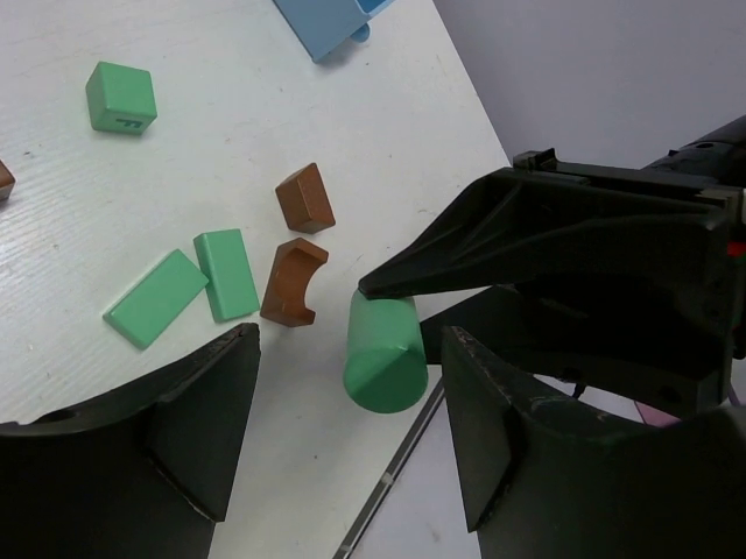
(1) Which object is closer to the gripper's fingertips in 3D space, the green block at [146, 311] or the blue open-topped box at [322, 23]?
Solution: the green block
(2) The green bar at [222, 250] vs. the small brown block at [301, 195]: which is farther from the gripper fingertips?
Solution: the small brown block
